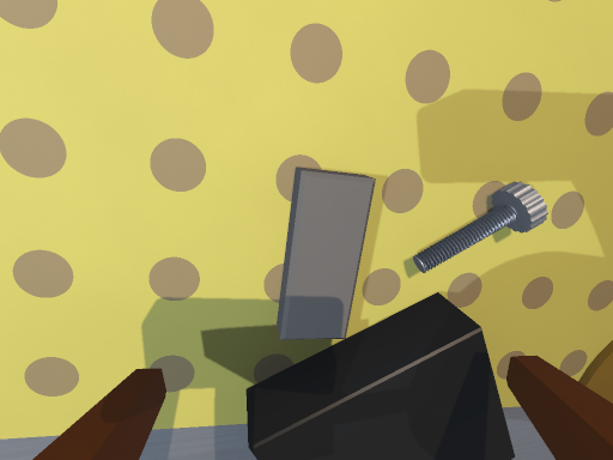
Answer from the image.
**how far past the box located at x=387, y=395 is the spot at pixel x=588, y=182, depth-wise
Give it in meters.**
It's 0.026 metres farther away.

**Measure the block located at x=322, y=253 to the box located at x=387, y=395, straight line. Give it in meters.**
roughly 0.057 metres

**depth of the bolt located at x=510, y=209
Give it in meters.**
Maybe 0.124 metres.

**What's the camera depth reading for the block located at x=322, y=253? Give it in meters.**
The block located at x=322, y=253 sits about 0.111 metres away.

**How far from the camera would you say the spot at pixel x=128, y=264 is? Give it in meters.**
0.112 metres or so.

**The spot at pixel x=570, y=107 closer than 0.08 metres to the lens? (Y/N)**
N

